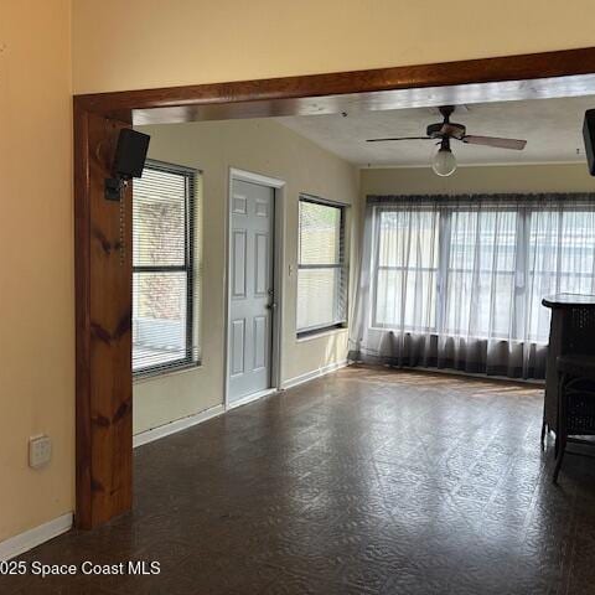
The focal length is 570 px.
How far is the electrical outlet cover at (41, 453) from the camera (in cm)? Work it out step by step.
Edges: (39, 435), (39, 468)
True size ≈ 15.1 cm
Size in the image = 468 - 435 = 33 px
Depth = focal length × true size / size in the image = 570 × 15.1 / 33 = 260.8 cm
